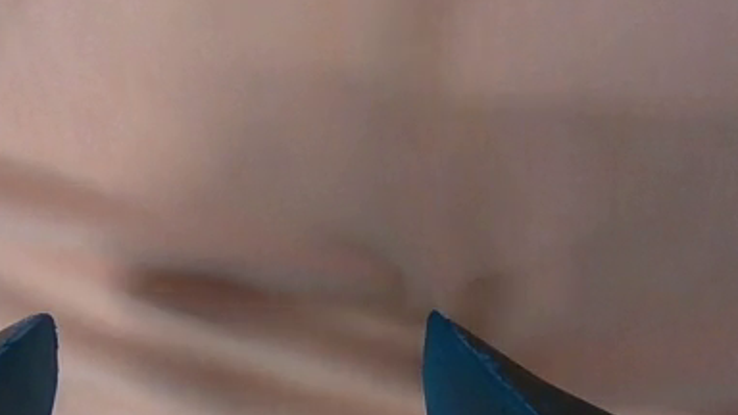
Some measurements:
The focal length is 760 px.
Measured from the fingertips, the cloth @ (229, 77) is 2 inches away.
